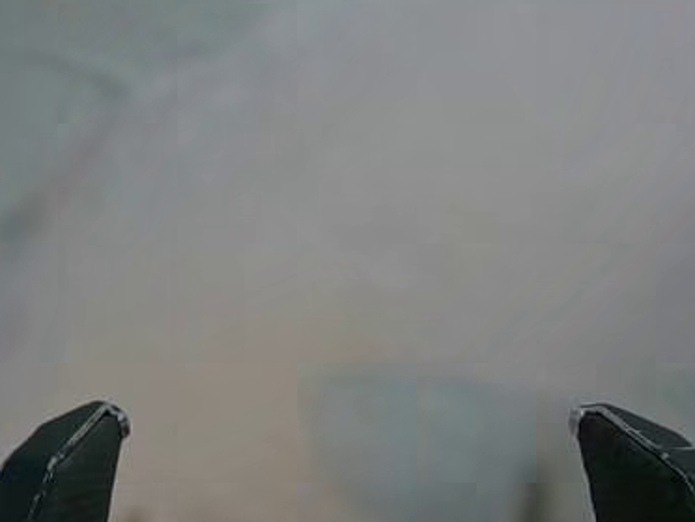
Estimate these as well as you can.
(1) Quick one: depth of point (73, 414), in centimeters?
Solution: It's about 9.9 centimeters away.
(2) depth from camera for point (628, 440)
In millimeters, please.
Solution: Roughly 98 millimeters from the viewpoint.
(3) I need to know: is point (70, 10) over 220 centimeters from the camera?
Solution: nope
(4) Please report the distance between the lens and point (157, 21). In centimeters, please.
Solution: Around 85.1 centimeters.
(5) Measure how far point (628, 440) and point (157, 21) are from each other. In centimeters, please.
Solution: Roughly 84.2 centimeters in a straight line.
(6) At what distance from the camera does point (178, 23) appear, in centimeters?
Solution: Estimated at 83.7 centimeters.
